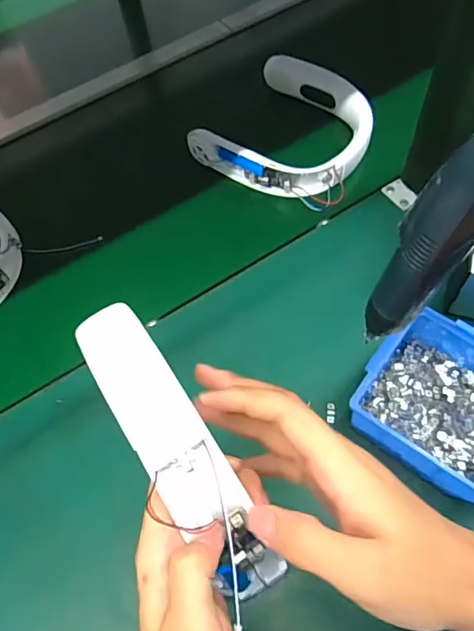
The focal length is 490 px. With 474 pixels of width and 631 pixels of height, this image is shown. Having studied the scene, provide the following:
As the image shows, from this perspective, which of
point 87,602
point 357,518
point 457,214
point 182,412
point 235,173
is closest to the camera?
point 457,214

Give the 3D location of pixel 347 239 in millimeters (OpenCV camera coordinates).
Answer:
(121, -86, 550)

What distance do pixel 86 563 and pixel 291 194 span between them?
46.9cm

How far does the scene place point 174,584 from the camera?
0.888 ft

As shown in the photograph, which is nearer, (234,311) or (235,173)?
(234,311)

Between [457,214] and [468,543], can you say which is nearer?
[457,214]

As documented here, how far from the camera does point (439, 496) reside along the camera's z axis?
1.489 ft

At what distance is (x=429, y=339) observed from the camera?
49.5cm

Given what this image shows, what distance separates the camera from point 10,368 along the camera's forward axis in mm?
620

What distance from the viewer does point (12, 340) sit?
2.016ft

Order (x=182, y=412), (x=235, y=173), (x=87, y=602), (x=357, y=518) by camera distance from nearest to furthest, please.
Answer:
(x=357, y=518) < (x=182, y=412) < (x=87, y=602) < (x=235, y=173)

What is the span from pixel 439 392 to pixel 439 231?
26.7cm

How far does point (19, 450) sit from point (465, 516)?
415mm

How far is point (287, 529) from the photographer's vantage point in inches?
10.53

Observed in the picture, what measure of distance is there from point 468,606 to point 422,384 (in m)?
0.246

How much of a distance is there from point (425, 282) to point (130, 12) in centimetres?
122.2

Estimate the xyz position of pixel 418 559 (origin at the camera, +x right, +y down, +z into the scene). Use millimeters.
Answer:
(90, 121, 264)

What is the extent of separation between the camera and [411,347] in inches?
19.51

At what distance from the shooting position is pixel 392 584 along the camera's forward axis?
0.256 meters

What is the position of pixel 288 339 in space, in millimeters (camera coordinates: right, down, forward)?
(52, 24, 517)

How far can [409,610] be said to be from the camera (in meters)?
0.259

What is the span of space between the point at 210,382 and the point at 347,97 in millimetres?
505

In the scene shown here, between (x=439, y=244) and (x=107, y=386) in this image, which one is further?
(x=107, y=386)
